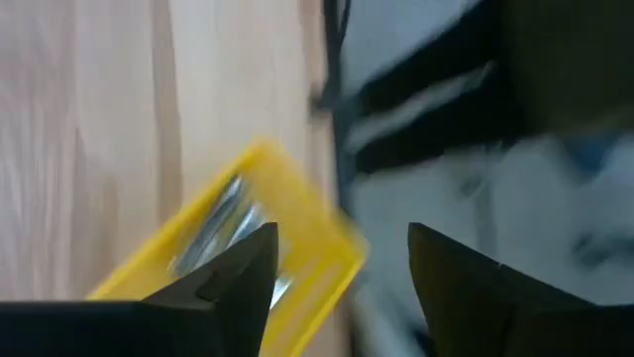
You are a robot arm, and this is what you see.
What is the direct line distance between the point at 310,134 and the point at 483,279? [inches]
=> 8.5
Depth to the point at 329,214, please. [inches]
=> 9.3
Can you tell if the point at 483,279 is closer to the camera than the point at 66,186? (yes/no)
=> yes
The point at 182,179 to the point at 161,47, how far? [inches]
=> 3.6
